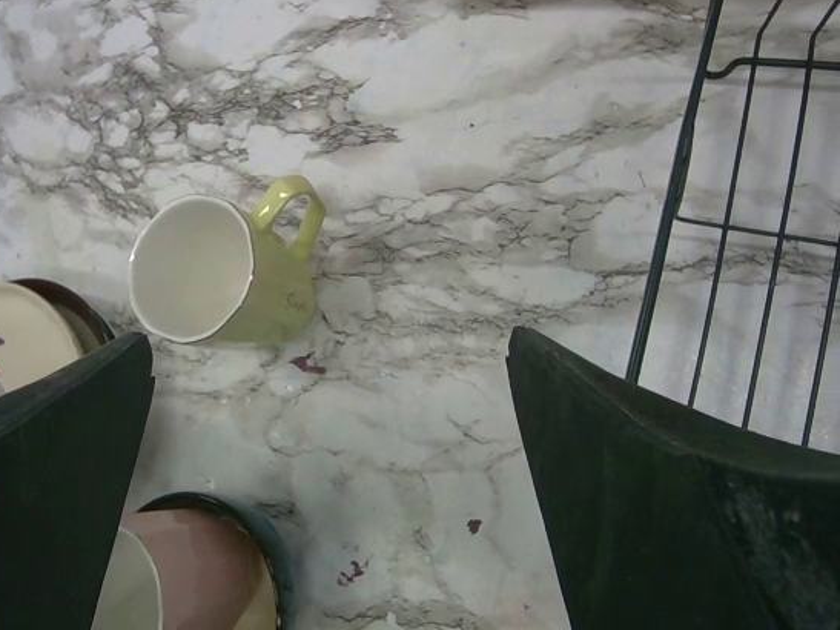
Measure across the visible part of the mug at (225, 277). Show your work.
Real size: about 7.5 cm
Edge pixels: (225, 339), (227, 201)
Size in pixels = sqrt((227 - 225)^2 + (339 - 201)^2) = 138 px
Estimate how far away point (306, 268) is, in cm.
39.7
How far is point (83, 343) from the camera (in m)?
0.42
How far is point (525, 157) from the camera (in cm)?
39.3
